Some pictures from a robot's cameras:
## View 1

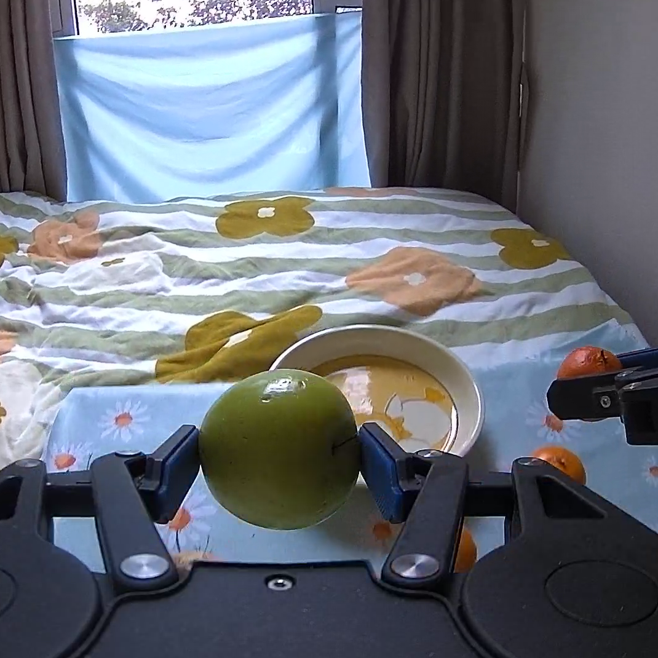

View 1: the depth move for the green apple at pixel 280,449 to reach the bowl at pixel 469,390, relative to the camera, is farther
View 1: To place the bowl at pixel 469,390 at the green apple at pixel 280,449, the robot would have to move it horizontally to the left in the image.
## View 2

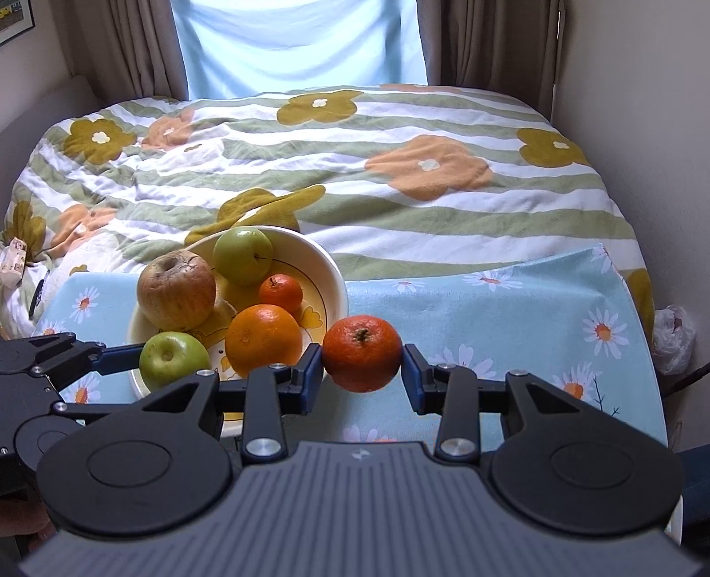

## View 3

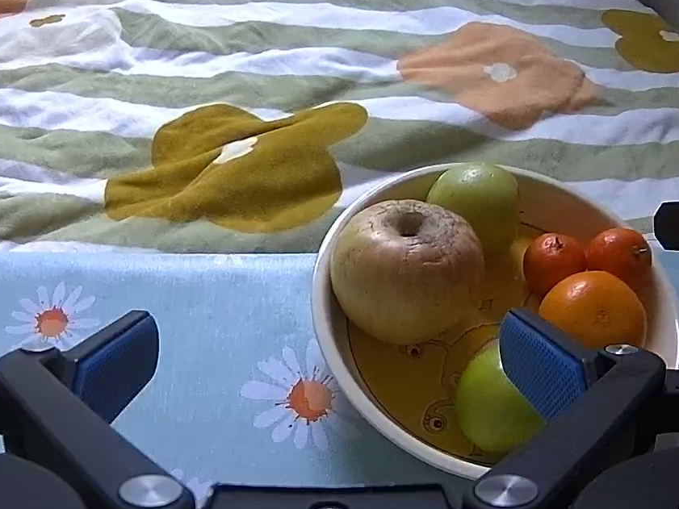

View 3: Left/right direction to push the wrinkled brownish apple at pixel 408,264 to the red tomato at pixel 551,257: right.
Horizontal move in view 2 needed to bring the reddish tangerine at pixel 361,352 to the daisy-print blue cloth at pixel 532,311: right.
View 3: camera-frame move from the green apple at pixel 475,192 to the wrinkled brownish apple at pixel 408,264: 45 millimeters to the left, 31 millimeters down and 62 millimeters back
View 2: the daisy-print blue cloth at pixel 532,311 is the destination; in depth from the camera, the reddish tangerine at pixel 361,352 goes farther
